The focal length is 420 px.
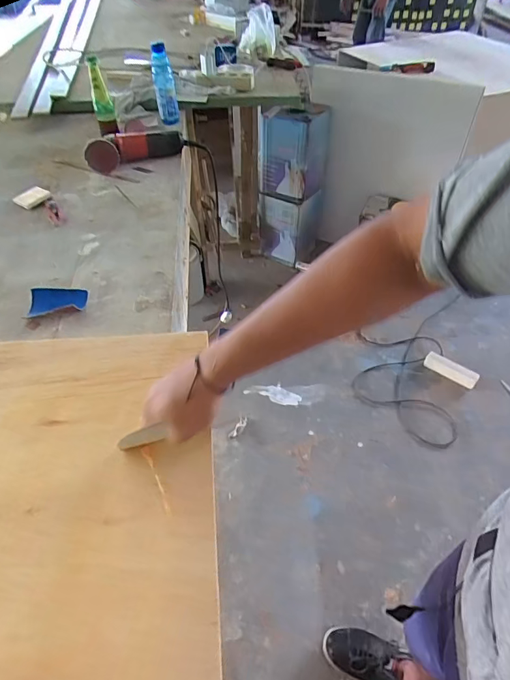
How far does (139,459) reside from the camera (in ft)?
1.72

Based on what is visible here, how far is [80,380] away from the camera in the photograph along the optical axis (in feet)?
2.02

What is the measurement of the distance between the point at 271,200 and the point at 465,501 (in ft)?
4.84

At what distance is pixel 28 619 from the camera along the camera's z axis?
0.41 metres

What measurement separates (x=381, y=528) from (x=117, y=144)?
1348 millimetres

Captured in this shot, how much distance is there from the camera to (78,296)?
2.532ft

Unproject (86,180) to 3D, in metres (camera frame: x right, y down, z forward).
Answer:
(-0.447, -0.423, 1.110)

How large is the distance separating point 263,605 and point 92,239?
1.03 m

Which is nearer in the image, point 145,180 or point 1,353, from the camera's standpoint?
point 1,353

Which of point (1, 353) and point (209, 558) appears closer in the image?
point (209, 558)

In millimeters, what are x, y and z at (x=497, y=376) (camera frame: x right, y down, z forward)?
(960, 146, 1658)

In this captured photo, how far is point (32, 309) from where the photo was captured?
0.76 m

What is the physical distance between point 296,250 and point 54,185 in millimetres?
1313

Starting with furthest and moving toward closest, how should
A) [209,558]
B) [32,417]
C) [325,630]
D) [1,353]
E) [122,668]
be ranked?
1. [325,630]
2. [1,353]
3. [32,417]
4. [209,558]
5. [122,668]

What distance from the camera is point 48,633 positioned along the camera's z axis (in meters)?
0.40

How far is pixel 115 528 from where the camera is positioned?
467mm

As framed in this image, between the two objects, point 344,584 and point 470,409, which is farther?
point 470,409

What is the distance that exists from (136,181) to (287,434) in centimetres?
95.6

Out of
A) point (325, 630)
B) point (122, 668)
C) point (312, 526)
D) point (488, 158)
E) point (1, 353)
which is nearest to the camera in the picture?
point (488, 158)

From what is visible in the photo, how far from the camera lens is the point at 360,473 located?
139.4 centimetres

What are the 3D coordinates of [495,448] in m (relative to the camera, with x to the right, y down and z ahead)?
(0.845, 0.381, 1.468)

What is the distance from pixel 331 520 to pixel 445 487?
0.40 m

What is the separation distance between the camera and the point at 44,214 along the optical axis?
3.292 ft
